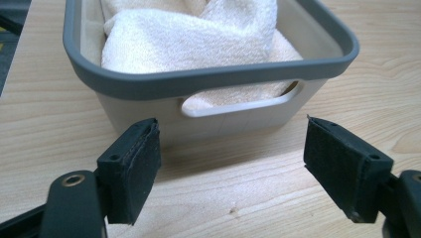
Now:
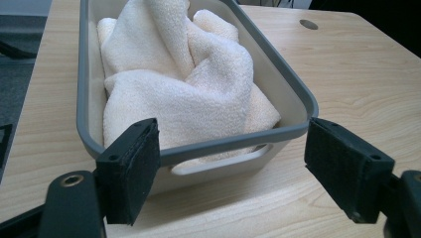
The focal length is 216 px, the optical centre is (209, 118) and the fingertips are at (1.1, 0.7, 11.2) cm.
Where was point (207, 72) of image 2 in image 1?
[222, 6]
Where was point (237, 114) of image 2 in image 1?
[259, 52]
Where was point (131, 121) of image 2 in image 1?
[134, 61]
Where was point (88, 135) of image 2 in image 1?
[81, 55]
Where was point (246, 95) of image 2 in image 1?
[270, 31]
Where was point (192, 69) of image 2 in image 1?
[204, 6]
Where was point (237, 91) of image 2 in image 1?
[260, 24]
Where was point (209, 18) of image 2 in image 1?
out of view
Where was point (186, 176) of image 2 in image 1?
[199, 119]
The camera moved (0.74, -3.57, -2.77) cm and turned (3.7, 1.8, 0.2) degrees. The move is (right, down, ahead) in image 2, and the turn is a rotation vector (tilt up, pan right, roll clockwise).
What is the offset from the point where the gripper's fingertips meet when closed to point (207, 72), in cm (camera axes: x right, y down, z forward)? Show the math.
In image 1: (222, 6)
Lens distortion: small
Without the rotation = (222, 6) rotated by (-3.7, -1.8, -0.2) degrees = (215, 23)
Parallax in y = 23 - 72 = -49 px
Pixels from centre = 23 - 118 = -95 px
Depth = (focal length * move down - pixels from centre * move ahead) / parallax = (216 * (-3.57) - (-95) * (-2.77)) / (-49) = (-771.12 - 263.15) / (-49) = -1034.27 / (-49) = 21.1 cm
Right of the camera = (x - centre x) * depth / focal length = (207 - 209) * 21.1 / 216 = -0.2 cm
Down from the camera = (y - centre y) * depth / focal length = (72 - 118) * 21.1 / 216 = -4.5 cm
Offset = (right, down, depth) - fingertips = (-0.2, -4.5, 21.1) - (1.1, 0.7, 11.2) = (-1.3, -5.2, 9.9) cm
Would closing now pinch that exact spot? no
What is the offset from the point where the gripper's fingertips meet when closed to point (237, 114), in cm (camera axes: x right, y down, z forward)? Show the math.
In image 1: (259, 52)
Lens distortion: small
Without the rotation = (259, 52) rotated by (-3.7, -1.8, -0.2) degrees = (251, 67)
Parallax in y = 67 - 114 = -47 px
Pixels from centre = 67 - 118 = -51 px
Depth = (focal length * move down - pixels from centre * move ahead) / parallax = (216 * (-3.57) - (-51) * (-2.77)) / (-47) = (-771.12 - 141.27) / (-47) = -912.39 / (-47) = 19.4 cm
Right of the camera = (x - centre x) * depth / focal length = (237 - 209) * 19.4 / 216 = 2.5 cm
Down from the camera = (y - centre y) * depth / focal length = (114 - 118) * 19.4 / 216 = -0.4 cm
Offset = (right, down, depth) - fingertips = (2.5, -0.4, 19.4) - (1.1, 0.7, 11.2) = (1.4, -1.1, 8.2) cm
Would closing now pinch that exact spot? no
